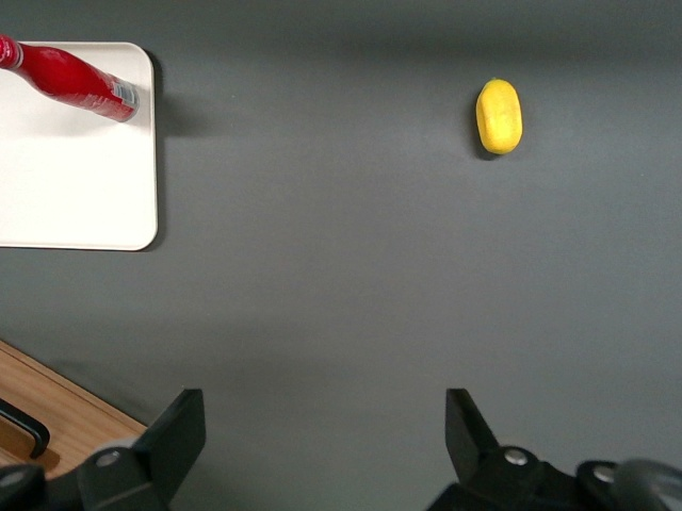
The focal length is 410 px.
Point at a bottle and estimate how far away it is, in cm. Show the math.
Location: (72, 78)
Endpoints: (56, 100), (75, 57)
Apparent size = sqrt((75 - 56)^2 + (100 - 57)^2) = 47 px
Actual size ≈ 4.9 cm
Depth = focal length * actual size / apparent size = 410 * 4.9 / 47 = 42.7 cm
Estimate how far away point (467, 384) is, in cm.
54.9
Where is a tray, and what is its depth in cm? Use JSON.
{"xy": [75, 180], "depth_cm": 53.3}
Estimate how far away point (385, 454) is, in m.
0.565
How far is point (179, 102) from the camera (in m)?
0.519
